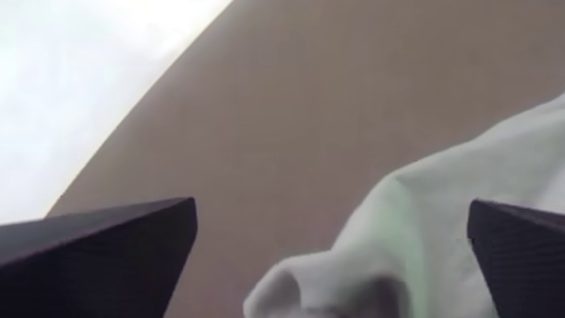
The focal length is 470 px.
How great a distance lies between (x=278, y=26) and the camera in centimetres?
27.4

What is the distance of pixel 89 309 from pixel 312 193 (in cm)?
16.2

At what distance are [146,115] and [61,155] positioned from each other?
0.436 feet

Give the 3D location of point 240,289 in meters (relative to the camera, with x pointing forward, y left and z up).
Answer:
(0.219, 0.021, -0.063)

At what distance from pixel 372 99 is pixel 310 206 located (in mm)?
63

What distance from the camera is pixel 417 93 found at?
224mm

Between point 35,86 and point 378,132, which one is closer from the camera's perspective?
point 378,132

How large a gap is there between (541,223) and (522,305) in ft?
0.064

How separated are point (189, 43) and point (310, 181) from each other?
137 millimetres

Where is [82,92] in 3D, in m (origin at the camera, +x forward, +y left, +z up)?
(0.367, 0.170, 0.052)

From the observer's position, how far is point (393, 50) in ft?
0.782

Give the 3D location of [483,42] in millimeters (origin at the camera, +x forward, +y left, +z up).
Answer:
(220, -104, 59)

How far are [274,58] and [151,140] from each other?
89 millimetres

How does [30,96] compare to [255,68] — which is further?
[30,96]

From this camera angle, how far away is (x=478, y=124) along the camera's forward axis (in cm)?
20.5

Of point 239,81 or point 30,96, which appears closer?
point 239,81

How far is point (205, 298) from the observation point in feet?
0.733

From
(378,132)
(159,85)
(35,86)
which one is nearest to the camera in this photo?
(378,132)

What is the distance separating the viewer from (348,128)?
0.230m

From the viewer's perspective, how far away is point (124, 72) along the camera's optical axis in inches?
14.42

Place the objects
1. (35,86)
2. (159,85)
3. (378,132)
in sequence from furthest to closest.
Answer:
1. (35,86)
2. (159,85)
3. (378,132)

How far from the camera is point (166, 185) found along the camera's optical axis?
25.8 centimetres

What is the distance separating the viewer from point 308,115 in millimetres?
242
